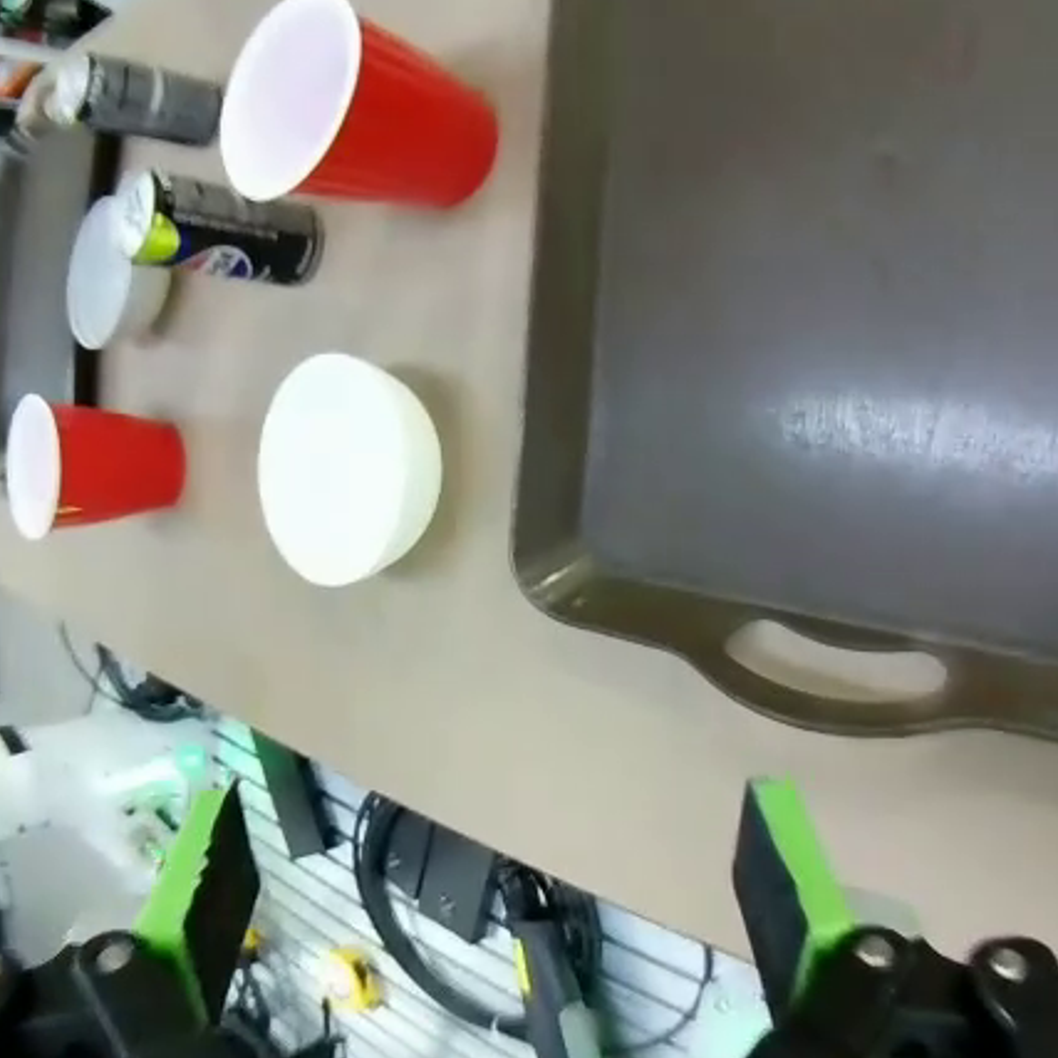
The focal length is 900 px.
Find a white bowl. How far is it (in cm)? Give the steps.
Position in the image: (350, 447)
Opposite edges: (349, 358), (349, 583)
Size in the image = 583 - 358 = 225 px
Actual size: about 10.7 cm
Distance = focal length * actual size / size in the image = 900 * 10.7 / 225 = 42.8 cm
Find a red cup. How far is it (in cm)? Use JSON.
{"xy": [345, 147], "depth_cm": 33.8}
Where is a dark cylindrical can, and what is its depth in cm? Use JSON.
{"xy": [179, 221], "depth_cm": 42.8}
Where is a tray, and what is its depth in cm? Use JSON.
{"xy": [895, 323], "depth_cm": 28.9}
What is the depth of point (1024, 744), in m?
0.27
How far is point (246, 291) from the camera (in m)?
0.55
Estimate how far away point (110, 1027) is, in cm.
7.8
